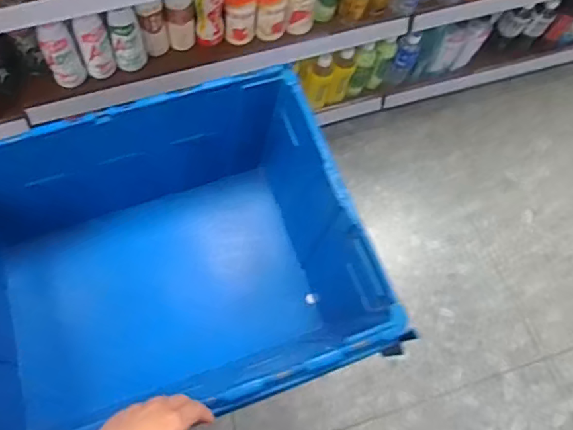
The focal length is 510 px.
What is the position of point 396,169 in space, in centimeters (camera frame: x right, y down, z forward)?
(30.9, -14.3, 152.8)

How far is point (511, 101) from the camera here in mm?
1587

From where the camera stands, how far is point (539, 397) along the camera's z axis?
1.375m

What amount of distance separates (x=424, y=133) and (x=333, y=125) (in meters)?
0.278

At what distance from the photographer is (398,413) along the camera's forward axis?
4.351 feet

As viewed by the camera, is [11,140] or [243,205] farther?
[243,205]

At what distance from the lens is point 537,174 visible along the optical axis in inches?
61.79

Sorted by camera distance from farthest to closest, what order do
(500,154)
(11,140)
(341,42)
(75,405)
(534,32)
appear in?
(500,154) > (534,32) > (341,42) > (75,405) > (11,140)

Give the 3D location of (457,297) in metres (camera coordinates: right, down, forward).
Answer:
(0.432, 0.198, 1.434)

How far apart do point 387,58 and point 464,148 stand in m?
0.413

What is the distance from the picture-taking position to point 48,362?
0.883m

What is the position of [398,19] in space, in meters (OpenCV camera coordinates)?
(0.257, -0.460, 1.173)

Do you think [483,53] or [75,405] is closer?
[75,405]

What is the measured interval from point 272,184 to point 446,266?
694 mm

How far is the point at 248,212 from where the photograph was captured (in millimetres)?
986

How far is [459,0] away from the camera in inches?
46.16

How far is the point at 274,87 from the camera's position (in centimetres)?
77.3

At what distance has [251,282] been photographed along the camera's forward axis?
0.977 meters

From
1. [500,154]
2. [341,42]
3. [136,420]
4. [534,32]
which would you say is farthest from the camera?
[500,154]

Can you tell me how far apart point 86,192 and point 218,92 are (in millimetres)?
311

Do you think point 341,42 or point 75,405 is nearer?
point 75,405

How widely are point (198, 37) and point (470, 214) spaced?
918 mm

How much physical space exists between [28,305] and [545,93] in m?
1.523
